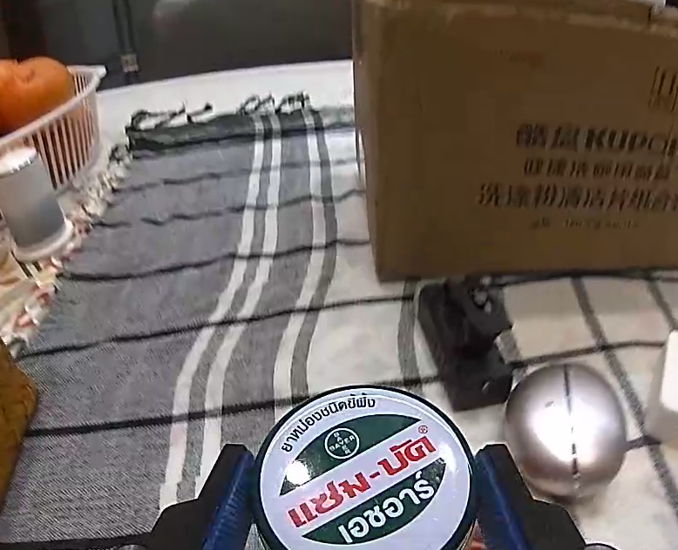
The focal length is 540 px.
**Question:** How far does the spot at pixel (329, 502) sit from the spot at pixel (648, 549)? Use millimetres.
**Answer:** 150 mm.

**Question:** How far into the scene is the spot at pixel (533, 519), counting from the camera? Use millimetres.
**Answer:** 83 mm.

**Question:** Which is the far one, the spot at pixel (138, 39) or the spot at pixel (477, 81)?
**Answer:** The spot at pixel (138, 39).

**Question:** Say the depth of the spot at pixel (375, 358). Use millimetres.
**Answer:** 253 mm.

